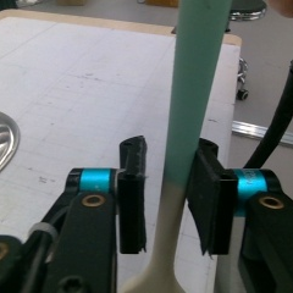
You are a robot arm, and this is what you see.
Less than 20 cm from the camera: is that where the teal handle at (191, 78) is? Yes.
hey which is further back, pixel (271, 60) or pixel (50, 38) Pixel (271, 60).
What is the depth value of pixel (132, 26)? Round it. 55 cm.
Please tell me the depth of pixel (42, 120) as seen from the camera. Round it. 31 cm.
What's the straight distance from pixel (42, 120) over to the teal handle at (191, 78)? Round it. 27 cm.
